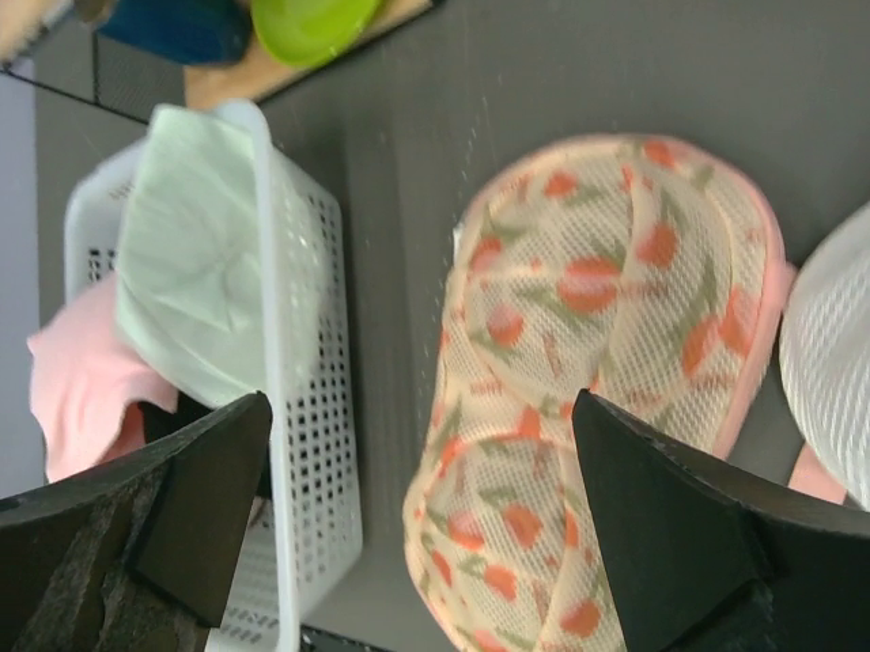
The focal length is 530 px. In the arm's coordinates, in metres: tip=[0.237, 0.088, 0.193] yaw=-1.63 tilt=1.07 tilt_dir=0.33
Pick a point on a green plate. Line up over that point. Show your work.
Green plate: at (303, 33)
Spot straight below the gripper: (609, 388)
Offset right in the image ≈ -0.217 m
Offset up in the image ≈ 0.268 m
Image right, in the arm's axes = (cos(yaw), sin(yaw)) = (cos(-1.63), sin(-1.63)) = (-0.059, -0.998)
Image up, in the arm's axes = (-sin(yaw), cos(yaw)) = (0.998, -0.059)
Move = offset right × image right + offset up × image up = -0.217 × (-0.059, -0.998) + 0.268 × (0.998, -0.059) = (0.280, 0.201) m
Target = tip + move = (0.237, 0.088) + (0.280, 0.201) = (0.517, 0.289) m
Distance to move = √(0.280² + 0.201²) = 0.345 m
Lined up already (within 0.02 m)? 0.345 ≥ 0.02, so no
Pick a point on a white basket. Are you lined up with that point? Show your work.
White basket: at (313, 526)
Spot straight below the gripper: (609, 388)
Offset right in the image ≈ -0.160 m
Offset up in the image ≈ -0.087 m
Image right, in the arm's axes = (cos(yaw), sin(yaw)) = (cos(-1.63), sin(-1.63)) = (-0.059, -0.998)
Image up, in the arm's axes = (-sin(yaw), cos(yaw)) = (0.998, -0.059)
Move = offset right × image right + offset up × image up = -0.160 × (-0.059, -0.998) + (-0.087) × (0.998, -0.059) = (-0.077, 0.165) m
Target = tip + move = (0.237, 0.088) + (-0.077, 0.165) = (0.160, 0.253) m
Distance to move = √((-0.077)² + 0.165²) = 0.182 m
Lined up (within 0.02 m)? 0.182 ≥ 0.02, so no
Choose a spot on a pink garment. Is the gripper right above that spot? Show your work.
Pink garment: at (89, 381)
Spot straight below the gripper: (609, 388)
Offset right in the image ≈ -0.289 m
Offset up in the image ≈ 0.000 m
Image right, in the arm's axes = (cos(yaw), sin(yaw)) = (cos(-1.63), sin(-1.63)) = (-0.059, -0.998)
Image up, in the arm's axes = (-sin(yaw), cos(yaw)) = (0.998, -0.059)
Move = offset right × image right + offset up × image up = -0.289 × (-0.059, -0.998) + 0.000 × (0.998, -0.059) = (0.017, 0.288) m
Target = tip + move = (0.237, 0.088) + (0.017, 0.288) = (0.254, 0.376) m
Distance to move = √(0.017² + 0.288²) = 0.289 m
Lined up (within 0.02 m)? 0.289 ≥ 0.02, so no
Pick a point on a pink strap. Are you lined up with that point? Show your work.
Pink strap: at (810, 478)
Spot straight below the gripper: (609, 388)
Offset right in the image ≈ 0.092 m
Offset up in the image ≈ -0.040 m
Image right, in the arm's axes = (cos(yaw), sin(yaw)) = (cos(-1.63), sin(-1.63)) = (-0.059, -0.998)
Image up, in the arm's axes = (-sin(yaw), cos(yaw)) = (0.998, -0.059)
Move = offset right × image right + offset up × image up = 0.092 × (-0.059, -0.998) + (-0.040) × (0.998, -0.059) = (-0.045, -0.089) m
Target = tip + move = (0.237, 0.088) + (-0.045, -0.089) = (0.192, -0.001) m
Distance to move = √((-0.045)² + (-0.089)²) = 0.100 m
Lined up (within 0.02 m)? 0.100 ≥ 0.02, so no
